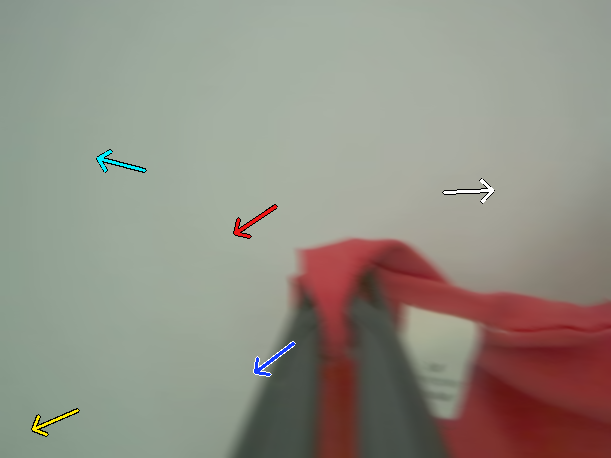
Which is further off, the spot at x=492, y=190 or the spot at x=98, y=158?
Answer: That would be the spot at x=492, y=190.
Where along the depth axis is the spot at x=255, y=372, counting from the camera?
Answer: 28.1 centimetres.
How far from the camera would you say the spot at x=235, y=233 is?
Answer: Close to 26.9 centimetres.
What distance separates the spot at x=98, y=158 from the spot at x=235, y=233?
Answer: My estimate is 11.8 centimetres.
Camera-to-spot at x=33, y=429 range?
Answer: It's about 24.9 centimetres away.
